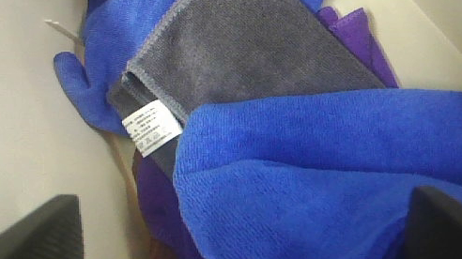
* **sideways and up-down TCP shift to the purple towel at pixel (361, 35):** right: 7.2 cm, up: 1.4 cm
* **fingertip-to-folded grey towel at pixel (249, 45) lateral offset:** right: 0.8 cm
